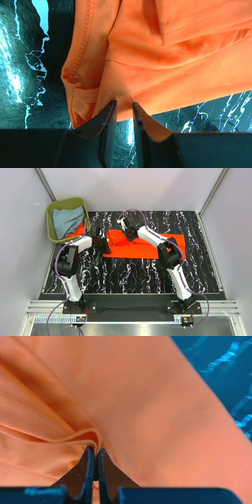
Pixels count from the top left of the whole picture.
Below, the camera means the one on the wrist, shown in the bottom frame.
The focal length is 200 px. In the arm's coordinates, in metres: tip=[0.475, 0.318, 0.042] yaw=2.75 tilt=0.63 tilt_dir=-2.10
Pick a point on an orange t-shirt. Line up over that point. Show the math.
Orange t-shirt: pixel (33, 376)
Going straight down, the gripper lands at: (94, 446)
Error right in the picture ≈ -0.043 m
Error up in the picture ≈ 0.054 m
Picture right, in the arm's axes = (cos(yaw), sin(yaw)) = (cos(2.75), sin(2.75)) = (-0.924, 0.382)
Picture up, in the arm's axes = (-sin(yaw), cos(yaw)) = (-0.382, -0.924)
Move = error right × picture right + error up × picture up = -0.043 × (-0.924, 0.382) + 0.054 × (-0.382, -0.924) = (0.019, -0.066) m
Goal = tip + move = (0.475, 0.318) + (0.019, -0.066) = (0.494, 0.252) m
Distance to move = √(0.019² + (-0.066)²) = 0.069 m
Lined up already (within 0.02 m)? 0.069 ≥ 0.02, so no
